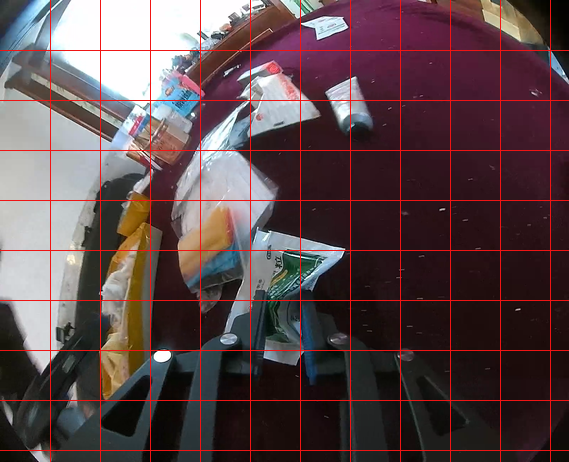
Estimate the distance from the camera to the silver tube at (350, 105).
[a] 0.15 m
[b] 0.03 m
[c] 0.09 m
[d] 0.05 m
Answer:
a
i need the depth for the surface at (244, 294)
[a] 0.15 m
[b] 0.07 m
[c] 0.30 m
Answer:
a
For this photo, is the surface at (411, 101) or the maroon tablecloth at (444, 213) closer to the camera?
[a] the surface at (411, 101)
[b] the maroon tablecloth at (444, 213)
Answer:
b
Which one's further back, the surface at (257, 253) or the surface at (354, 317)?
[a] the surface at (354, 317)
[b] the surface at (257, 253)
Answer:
b
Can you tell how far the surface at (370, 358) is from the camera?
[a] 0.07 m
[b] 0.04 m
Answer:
a
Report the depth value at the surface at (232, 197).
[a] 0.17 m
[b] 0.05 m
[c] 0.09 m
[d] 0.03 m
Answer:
a
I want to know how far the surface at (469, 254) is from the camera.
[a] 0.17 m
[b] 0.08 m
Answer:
b
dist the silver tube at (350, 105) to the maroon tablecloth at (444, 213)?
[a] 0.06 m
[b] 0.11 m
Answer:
b
